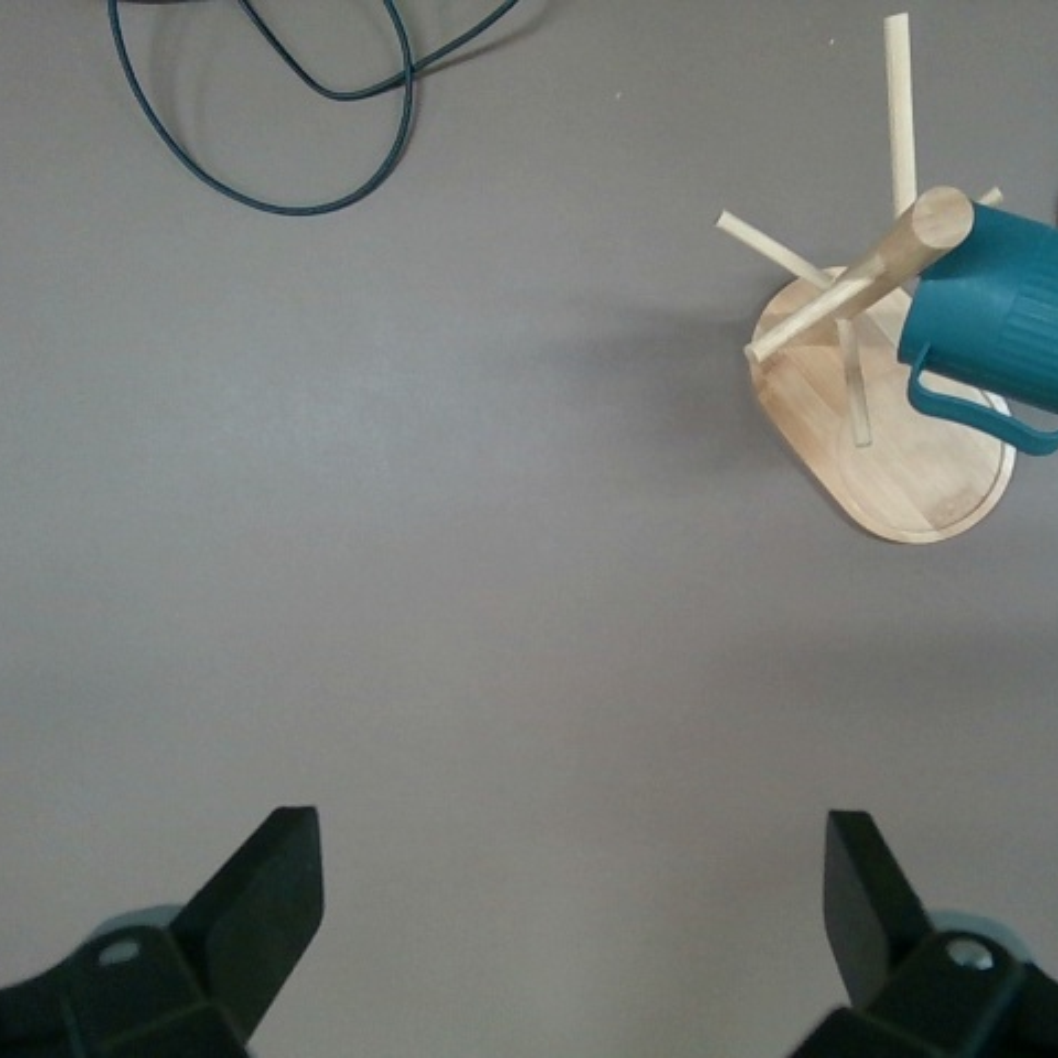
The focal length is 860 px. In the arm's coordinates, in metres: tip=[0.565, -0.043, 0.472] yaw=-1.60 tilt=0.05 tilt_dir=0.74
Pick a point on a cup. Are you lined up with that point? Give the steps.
Cup: pixel (1039, 314)
Spot straight below the gripper: (638, 590)
Gap right in the image: about 0.182 m
Gap up in the image: about 0.145 m
Image right, in the arm's axes = (cos(yaw), sin(yaw)) = (cos(-1.60), sin(-1.60)) = (-0.029, -1.000)
Image up, in the arm's axes = (-sin(yaw), cos(yaw)) = (1.000, -0.029)
Move = gap right * image right + gap up * image up = 0.182 * (-0.029, -1.000) + 0.145 * (1.000, -0.029) = (0.140, -0.186) m
Goal = tip + move = (0.565, -0.043) + (0.140, -0.186) = (0.705, -0.229) m
Distance to move = sqrt(0.140^2 + (-0.186)^2) = 0.233 m
Lined up (within 0.02 m)? 0.233 >= 0.02, so no
